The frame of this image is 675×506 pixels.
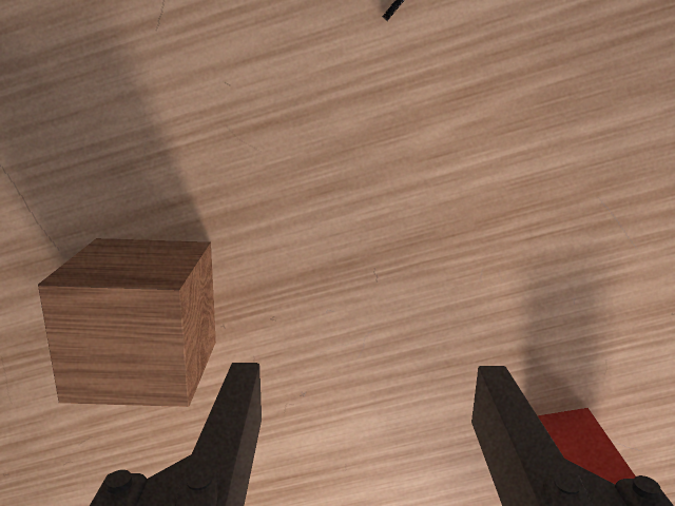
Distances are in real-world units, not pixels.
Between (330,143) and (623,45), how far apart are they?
0.115 m

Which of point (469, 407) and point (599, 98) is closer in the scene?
point (599, 98)

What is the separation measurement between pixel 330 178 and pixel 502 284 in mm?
88

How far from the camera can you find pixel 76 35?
0.657 feet

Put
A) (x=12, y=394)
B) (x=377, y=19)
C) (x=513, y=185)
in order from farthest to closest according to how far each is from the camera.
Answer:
(x=12, y=394)
(x=513, y=185)
(x=377, y=19)

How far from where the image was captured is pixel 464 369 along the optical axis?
251 millimetres

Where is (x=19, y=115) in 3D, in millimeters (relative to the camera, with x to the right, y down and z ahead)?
(-124, -54, 210)

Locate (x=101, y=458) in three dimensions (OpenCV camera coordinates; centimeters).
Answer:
(-11.8, 10.2, 26.9)

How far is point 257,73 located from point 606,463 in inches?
8.37

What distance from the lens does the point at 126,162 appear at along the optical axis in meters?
0.217

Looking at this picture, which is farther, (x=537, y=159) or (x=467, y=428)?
(x=467, y=428)

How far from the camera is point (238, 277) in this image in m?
0.235

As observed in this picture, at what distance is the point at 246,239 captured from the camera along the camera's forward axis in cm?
22.9

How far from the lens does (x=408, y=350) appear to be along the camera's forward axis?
248 millimetres

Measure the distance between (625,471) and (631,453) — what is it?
5.7 centimetres

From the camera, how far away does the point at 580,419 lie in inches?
9.95

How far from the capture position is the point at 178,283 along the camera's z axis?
0.619 ft

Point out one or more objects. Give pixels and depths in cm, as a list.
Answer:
- block (131, 322): 18.8 cm
